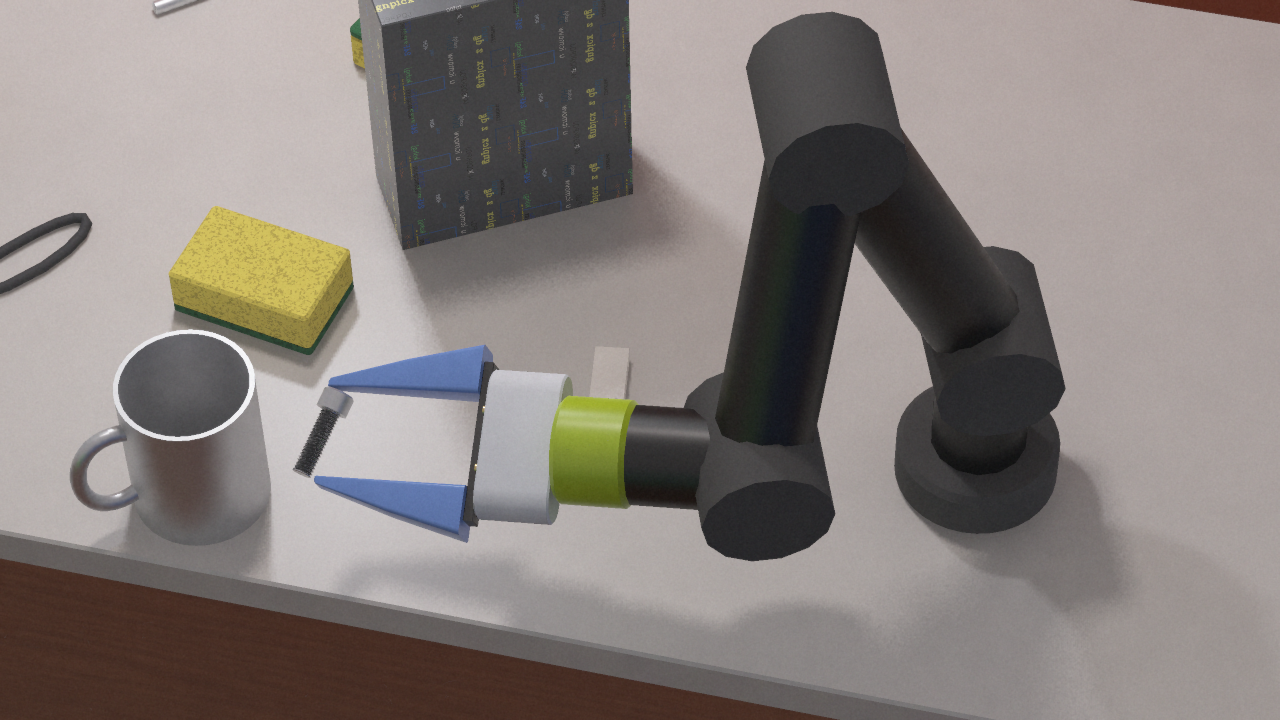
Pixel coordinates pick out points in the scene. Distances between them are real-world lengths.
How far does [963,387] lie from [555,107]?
1.142 ft

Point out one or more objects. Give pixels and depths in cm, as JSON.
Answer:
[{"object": "sponge", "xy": [261, 280], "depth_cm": 226.9}, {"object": "bolt", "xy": [321, 431], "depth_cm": 209.8}]

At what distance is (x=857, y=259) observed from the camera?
7.616 feet

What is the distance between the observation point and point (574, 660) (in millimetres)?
2156

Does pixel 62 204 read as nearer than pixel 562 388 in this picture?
No

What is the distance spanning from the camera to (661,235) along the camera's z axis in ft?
7.664

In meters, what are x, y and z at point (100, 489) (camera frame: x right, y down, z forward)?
(-0.325, 0.078, 2.215)

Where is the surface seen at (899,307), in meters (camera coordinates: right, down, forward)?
(0.162, -0.033, 2.296)

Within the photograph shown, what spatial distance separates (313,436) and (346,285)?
0.218 meters

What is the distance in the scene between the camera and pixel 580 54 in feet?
7.356

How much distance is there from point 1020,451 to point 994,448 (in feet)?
0.094

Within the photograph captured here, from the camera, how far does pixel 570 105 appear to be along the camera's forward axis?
7.462ft

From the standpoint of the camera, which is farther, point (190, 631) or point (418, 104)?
point (190, 631)

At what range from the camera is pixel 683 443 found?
2.030 metres

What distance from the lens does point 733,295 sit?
7.559 ft

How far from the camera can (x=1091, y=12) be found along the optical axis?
245.4cm

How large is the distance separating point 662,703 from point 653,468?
1.050 m

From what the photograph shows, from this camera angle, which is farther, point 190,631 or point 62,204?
point 190,631
